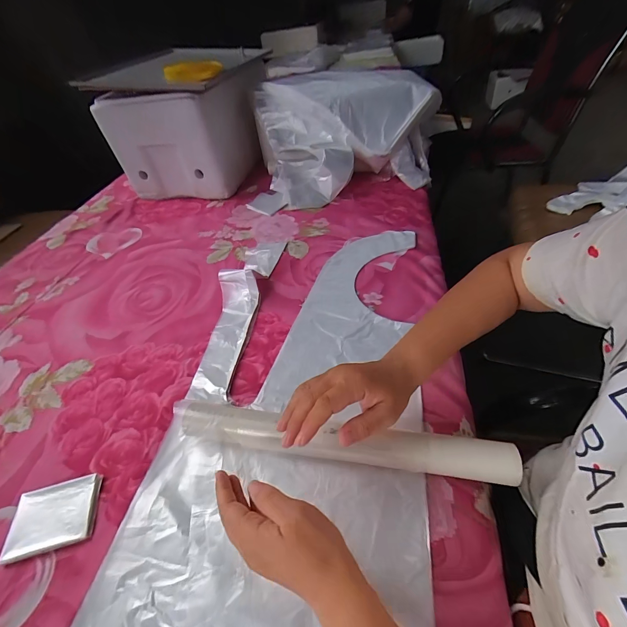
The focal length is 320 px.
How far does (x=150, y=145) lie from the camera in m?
0.722

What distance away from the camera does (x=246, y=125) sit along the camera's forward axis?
2.582 feet

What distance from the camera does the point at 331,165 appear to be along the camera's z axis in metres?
0.719

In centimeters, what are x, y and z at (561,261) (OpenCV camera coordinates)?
(22.8, -4.8, 29.1)

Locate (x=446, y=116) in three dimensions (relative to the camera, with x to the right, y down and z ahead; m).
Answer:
(0.734, -1.086, 1.745)

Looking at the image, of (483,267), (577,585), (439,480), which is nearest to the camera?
(577,585)

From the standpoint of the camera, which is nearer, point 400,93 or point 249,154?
point 400,93

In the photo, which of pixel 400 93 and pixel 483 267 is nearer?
pixel 483 267

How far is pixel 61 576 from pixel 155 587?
9.9 centimetres

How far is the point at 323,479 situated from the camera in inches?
13.49

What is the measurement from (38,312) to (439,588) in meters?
0.723

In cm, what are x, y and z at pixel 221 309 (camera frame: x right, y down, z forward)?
(-15.7, -0.8, 53.9)

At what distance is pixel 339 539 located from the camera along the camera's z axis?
0.235 meters

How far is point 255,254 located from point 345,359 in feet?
0.898

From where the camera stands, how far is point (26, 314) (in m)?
0.573

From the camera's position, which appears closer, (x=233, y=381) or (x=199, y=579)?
(x=199, y=579)

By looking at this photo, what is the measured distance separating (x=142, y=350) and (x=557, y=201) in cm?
113.0

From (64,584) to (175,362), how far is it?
252 mm

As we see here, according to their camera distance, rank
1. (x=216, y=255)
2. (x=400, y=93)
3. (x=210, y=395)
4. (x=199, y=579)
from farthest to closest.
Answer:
1. (x=400, y=93)
2. (x=216, y=255)
3. (x=210, y=395)
4. (x=199, y=579)

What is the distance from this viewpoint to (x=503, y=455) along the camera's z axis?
0.311 meters

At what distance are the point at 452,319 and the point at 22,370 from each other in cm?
62.4

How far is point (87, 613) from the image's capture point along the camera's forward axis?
283 mm

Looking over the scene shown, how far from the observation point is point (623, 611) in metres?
0.176
